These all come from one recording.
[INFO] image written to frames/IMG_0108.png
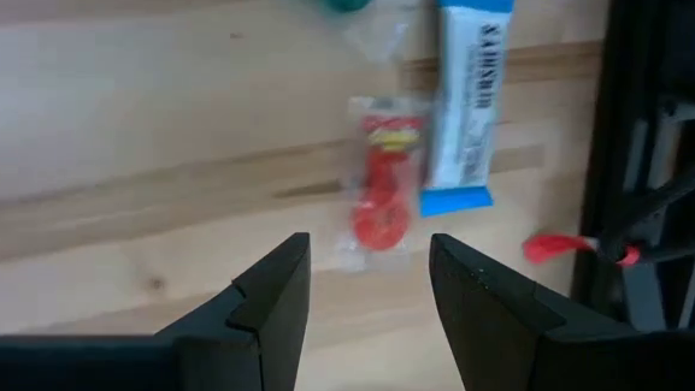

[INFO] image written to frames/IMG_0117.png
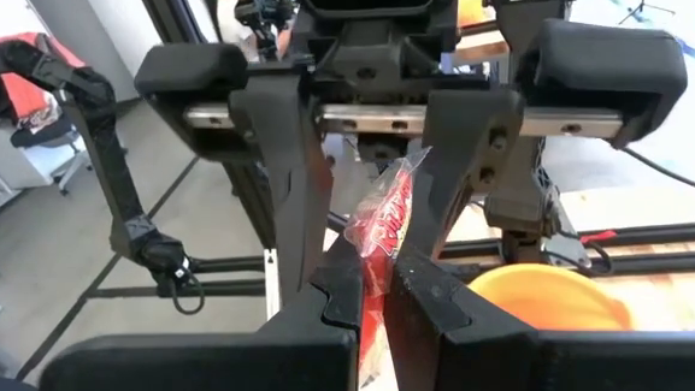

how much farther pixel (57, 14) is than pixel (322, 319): 131.3 inches
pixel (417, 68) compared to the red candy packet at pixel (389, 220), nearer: The red candy packet at pixel (389, 220)
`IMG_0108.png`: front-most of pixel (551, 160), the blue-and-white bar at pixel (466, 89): The blue-and-white bar at pixel (466, 89)
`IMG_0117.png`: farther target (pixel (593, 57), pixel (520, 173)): Pixel (520, 173)
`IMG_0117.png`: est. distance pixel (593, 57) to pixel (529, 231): 17.0 inches
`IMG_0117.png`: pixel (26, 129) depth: 118.4 inches
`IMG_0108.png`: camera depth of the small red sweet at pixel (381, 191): 6.7 inches
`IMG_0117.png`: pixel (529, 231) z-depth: 19.9 inches
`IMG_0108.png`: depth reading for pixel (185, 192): 6.0 inches
